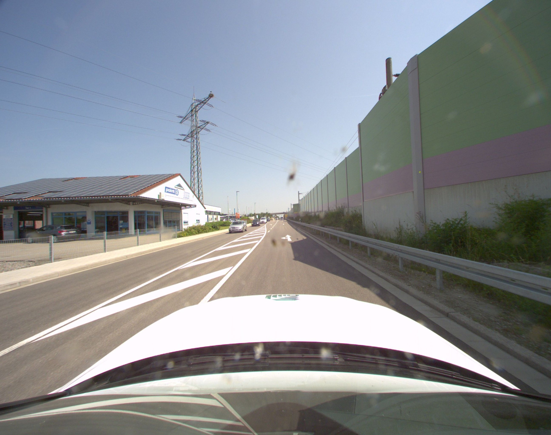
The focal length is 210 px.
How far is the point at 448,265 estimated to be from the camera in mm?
3777

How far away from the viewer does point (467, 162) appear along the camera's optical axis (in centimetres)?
584

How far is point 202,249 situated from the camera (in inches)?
449

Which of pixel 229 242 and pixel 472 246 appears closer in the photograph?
pixel 472 246

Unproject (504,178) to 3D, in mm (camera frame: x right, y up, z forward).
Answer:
(5660, 947, 5191)

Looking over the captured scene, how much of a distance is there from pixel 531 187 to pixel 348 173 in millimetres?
13712

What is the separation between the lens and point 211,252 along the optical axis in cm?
1008

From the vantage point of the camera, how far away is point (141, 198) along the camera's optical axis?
19.2 meters

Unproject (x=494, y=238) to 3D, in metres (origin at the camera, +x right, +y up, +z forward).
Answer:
(5.04, -0.51, 4.82)

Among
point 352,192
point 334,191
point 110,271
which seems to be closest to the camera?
point 110,271

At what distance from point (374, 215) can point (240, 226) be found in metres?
17.6

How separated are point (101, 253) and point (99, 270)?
419 cm

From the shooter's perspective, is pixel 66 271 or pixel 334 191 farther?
pixel 334 191

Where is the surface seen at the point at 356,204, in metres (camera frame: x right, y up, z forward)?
(6.30, 0.97, 16.84)

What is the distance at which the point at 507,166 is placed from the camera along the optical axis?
16.8 feet

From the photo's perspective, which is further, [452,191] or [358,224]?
[358,224]

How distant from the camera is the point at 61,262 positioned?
8.35m

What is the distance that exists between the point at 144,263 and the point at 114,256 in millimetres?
3099

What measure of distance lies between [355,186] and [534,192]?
39.9ft

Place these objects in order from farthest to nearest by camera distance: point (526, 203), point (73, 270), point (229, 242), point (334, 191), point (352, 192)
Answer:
1. point (334, 191)
2. point (352, 192)
3. point (229, 242)
4. point (73, 270)
5. point (526, 203)

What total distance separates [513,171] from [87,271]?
13058 mm

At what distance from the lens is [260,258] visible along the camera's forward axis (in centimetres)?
781

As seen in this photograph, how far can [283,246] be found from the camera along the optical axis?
10.9 meters
